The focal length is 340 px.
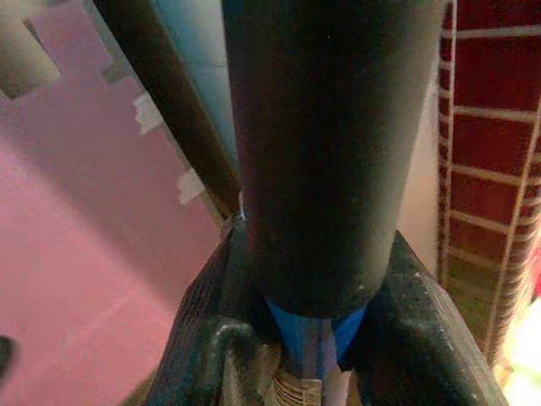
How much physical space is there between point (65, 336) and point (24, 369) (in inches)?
1.70

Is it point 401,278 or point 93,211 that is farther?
point 93,211

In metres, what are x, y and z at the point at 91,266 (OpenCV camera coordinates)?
(-0.197, 0.074, 0.374)

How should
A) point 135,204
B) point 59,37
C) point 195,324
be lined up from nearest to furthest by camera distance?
point 195,324 < point 59,37 < point 135,204

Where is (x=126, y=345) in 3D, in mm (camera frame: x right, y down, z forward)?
(-183, 183, 430)

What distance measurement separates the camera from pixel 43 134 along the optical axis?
1.023 ft

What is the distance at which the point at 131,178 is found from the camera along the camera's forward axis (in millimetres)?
379

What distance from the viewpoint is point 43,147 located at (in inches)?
12.38

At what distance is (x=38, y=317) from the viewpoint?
35.0 centimetres

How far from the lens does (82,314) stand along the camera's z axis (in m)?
0.38

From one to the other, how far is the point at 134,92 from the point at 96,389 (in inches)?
13.90

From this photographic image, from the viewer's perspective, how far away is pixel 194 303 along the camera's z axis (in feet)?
0.20

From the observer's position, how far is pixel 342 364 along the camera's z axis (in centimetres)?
6.9

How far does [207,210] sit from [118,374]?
23.4 centimetres

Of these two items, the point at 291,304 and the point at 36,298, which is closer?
the point at 291,304

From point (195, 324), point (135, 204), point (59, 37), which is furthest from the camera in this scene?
point (135, 204)

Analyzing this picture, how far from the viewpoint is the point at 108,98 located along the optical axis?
0.34 m

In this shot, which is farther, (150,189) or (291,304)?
(150,189)

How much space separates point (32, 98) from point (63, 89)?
0.03m

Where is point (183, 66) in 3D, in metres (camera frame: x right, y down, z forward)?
(-0.111, -0.163, 0.427)

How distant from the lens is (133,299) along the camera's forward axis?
42.0 centimetres

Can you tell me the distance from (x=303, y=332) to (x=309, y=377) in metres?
0.01

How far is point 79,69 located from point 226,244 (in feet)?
1.07
